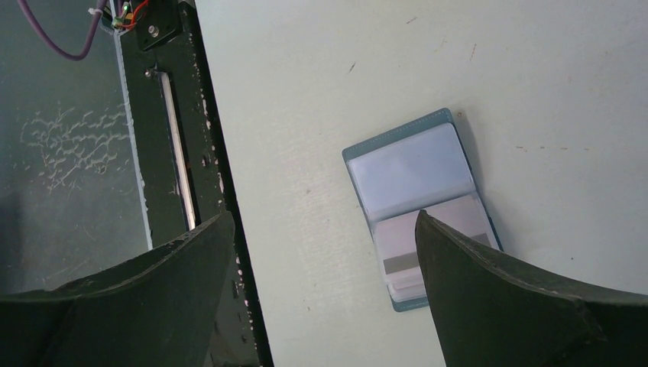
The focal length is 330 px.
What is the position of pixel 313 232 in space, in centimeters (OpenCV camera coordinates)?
(-1.3, 4.9, 33.7)

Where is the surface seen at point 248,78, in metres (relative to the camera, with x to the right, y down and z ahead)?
(-0.091, -0.122, 0.381)

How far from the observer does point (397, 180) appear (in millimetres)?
292

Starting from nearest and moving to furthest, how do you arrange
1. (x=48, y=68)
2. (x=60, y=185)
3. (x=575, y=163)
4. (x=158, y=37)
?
(x=575, y=163) < (x=158, y=37) < (x=60, y=185) < (x=48, y=68)

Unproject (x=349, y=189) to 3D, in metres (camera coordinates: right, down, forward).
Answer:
(0.022, 0.006, 0.326)

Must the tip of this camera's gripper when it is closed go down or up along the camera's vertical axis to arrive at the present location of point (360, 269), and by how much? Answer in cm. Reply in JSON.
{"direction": "down", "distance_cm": 6.5}

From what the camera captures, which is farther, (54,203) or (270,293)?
(54,203)

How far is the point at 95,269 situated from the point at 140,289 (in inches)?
18.51

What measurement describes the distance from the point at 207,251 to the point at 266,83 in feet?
0.960

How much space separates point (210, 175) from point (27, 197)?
36.0cm

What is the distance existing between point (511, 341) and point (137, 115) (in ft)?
1.594

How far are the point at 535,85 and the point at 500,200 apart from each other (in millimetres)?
101

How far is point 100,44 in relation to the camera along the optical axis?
1.574ft

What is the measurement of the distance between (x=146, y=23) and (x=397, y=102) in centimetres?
36.3

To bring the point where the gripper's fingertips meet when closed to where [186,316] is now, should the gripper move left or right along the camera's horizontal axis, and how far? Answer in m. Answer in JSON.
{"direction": "left", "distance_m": 0.040}

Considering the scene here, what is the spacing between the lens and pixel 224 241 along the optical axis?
0.437 ft

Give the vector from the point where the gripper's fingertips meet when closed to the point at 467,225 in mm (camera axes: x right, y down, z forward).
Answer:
(114, 17, 114)

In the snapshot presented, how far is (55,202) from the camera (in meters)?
0.488

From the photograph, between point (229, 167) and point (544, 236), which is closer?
point (544, 236)

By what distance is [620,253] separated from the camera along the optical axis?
244 millimetres

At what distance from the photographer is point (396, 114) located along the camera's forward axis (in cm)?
31.5

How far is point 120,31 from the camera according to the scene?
468 millimetres

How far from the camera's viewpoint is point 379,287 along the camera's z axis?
308 millimetres

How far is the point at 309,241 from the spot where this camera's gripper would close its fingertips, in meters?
0.194

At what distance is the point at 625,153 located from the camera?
248 millimetres

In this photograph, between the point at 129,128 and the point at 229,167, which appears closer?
the point at 229,167

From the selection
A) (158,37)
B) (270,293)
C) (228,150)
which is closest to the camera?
(270,293)
